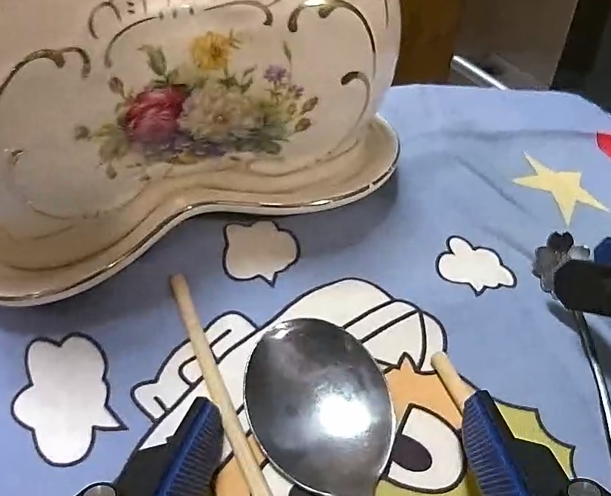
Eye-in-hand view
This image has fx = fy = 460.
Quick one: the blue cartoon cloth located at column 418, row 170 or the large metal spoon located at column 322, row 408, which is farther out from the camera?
The blue cartoon cloth
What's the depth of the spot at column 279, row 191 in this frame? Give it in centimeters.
15.9cm
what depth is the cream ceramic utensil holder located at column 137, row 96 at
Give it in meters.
0.112m
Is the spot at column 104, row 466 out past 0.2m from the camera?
No
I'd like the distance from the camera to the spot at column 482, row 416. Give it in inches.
3.9in
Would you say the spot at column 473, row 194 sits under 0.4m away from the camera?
Yes
